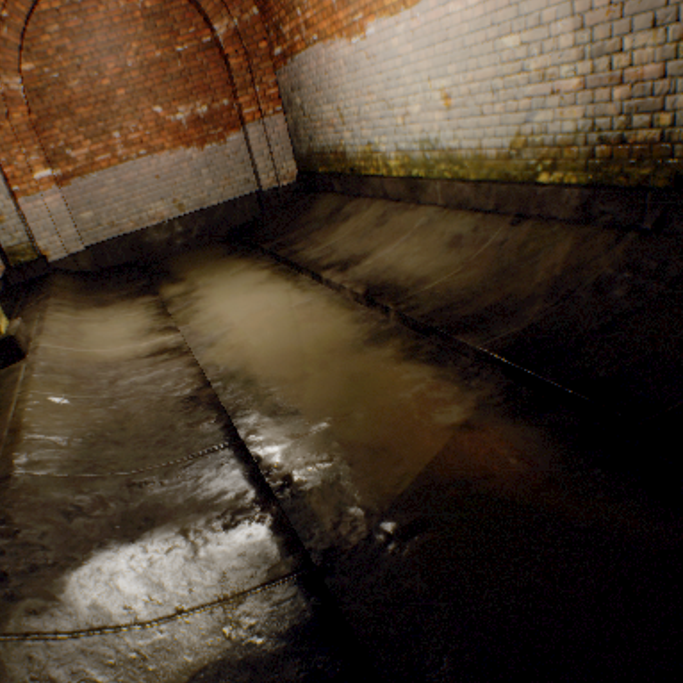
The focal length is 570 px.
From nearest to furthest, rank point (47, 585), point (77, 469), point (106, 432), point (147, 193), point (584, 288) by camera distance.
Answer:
point (47, 585) → point (77, 469) → point (106, 432) → point (584, 288) → point (147, 193)

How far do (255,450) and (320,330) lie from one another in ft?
6.07

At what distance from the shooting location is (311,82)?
8597 millimetres

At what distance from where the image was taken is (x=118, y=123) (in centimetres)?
928

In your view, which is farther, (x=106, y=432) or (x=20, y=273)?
(x=20, y=273)

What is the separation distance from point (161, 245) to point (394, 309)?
636cm

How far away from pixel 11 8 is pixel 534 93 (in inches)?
292

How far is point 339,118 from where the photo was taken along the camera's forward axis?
816 cm

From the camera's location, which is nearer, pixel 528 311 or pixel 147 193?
pixel 528 311

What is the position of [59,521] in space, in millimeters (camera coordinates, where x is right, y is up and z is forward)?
(-1391, -891, 2591)

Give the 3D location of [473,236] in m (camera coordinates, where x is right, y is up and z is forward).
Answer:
(1.15, 0.90, 5.46)

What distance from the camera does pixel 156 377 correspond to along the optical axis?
15.1ft

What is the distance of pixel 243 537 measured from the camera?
2.54m

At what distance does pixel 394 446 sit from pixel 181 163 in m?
8.09

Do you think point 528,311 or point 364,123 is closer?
point 528,311

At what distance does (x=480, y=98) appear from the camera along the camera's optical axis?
5453mm

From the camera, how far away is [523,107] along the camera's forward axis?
5024mm

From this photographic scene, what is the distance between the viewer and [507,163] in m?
5.41

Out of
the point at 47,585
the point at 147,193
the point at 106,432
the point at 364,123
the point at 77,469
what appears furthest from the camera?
the point at 147,193

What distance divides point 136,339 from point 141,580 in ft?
12.1

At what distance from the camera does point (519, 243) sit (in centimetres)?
493

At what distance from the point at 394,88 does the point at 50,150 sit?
5660mm

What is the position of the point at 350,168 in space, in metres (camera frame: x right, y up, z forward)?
(0.07, 2.36, 8.39)
